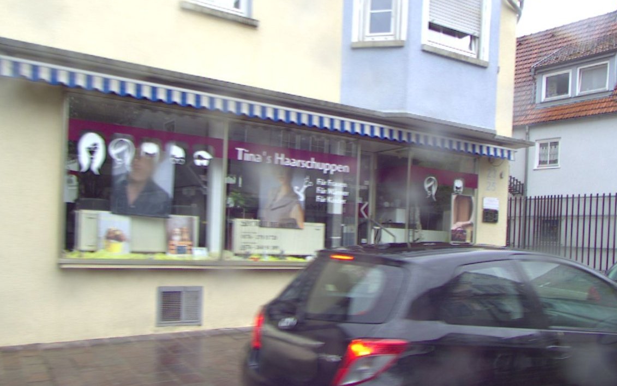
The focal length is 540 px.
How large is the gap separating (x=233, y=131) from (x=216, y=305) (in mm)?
2920

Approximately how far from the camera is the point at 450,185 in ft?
39.3

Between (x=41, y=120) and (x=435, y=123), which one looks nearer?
(x=41, y=120)

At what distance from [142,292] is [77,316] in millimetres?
872

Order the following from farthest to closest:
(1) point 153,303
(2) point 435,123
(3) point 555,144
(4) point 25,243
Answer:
(3) point 555,144 → (2) point 435,123 → (1) point 153,303 → (4) point 25,243

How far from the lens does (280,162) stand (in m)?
8.43

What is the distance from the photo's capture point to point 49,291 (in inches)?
254

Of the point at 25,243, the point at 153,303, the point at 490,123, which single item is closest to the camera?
the point at 25,243

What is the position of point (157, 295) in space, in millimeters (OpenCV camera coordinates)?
(-2078, 1345, 7198)

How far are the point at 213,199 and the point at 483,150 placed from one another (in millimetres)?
5303

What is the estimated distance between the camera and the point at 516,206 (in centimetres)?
2146

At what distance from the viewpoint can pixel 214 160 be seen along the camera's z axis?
7.87 metres

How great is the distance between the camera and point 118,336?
22.4 feet

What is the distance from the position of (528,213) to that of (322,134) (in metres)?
14.8

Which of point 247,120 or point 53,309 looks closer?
point 53,309

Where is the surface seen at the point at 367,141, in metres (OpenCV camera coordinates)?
(1.06, -0.88, 9.98)

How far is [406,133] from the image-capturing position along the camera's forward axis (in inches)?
362

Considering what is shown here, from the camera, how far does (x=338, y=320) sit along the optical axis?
302 cm

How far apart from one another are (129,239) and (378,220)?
5.13 m

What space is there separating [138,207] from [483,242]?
6.97 metres

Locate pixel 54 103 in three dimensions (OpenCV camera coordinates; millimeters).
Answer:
(-3120, -1054, 6595)

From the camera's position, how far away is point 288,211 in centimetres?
847

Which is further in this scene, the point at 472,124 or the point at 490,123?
the point at 490,123
